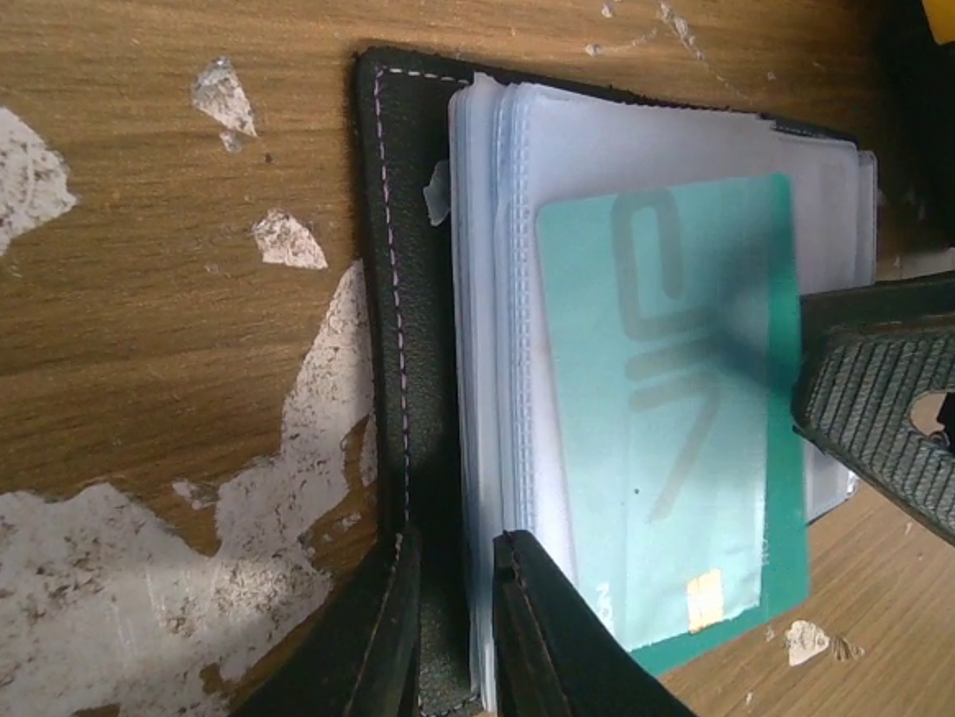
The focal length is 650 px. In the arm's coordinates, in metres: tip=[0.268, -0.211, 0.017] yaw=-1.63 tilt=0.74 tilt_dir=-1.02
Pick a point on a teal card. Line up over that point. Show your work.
Teal card: at (671, 284)
Spot straight below the gripper: (422, 554)
Offset right in the picture: about 0.039 m
Offset up in the picture: about 0.042 m
Picture right, in the arm's axes = (cos(yaw), sin(yaw)) = (cos(-1.63), sin(-1.63)) = (-0.059, -0.998)
Picture up, in the arm's axes = (-sin(yaw), cos(yaw)) = (0.998, -0.059)
Move = offset right * picture right + offset up * picture up = 0.039 * (-0.059, -0.998) + 0.042 * (0.998, -0.059) = (0.040, -0.041) m
Goal = tip + move = (0.268, -0.211) + (0.040, -0.041) = (0.308, -0.252) m
Length of the move = sqrt(0.040^2 + (-0.041)^2) = 0.057 m
Lined up already (within 0.02 m)? 0.057 >= 0.02, so no
